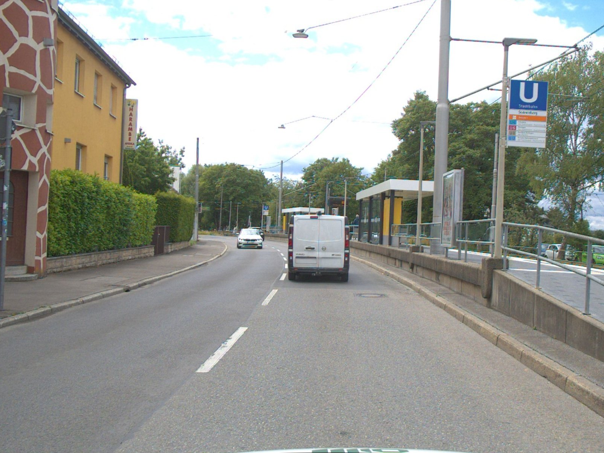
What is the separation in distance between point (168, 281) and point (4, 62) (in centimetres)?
702

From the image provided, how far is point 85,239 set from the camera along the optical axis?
61.3 ft

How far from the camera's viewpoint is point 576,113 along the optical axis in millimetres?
38451

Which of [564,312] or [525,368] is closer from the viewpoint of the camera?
[525,368]

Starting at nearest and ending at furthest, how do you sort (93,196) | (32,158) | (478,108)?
(32,158) < (93,196) < (478,108)

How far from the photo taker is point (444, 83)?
1877cm

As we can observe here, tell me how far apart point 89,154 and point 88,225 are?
8.86m

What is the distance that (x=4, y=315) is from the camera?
9.95 metres

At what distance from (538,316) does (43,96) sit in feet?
39.9

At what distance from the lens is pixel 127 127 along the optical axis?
31.8 meters

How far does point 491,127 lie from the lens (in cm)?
5944

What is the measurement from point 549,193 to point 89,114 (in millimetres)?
28247

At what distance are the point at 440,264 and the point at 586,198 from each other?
23.7 metres

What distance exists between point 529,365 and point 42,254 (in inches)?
477

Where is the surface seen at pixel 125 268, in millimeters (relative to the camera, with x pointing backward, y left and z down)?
(-20152, 5743, 1307)

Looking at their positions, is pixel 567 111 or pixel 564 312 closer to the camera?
pixel 564 312

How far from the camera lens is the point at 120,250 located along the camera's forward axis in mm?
22611

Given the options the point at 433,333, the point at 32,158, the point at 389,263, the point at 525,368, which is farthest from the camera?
the point at 389,263

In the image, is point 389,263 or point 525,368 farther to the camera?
point 389,263

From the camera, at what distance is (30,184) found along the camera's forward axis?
1504cm

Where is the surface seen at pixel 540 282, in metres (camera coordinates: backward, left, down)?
(-9.14, -3.62, 0.81)

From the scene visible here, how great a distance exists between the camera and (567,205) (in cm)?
3633

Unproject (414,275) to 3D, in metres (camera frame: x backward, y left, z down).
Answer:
(-19.06, -3.55, 1.47)
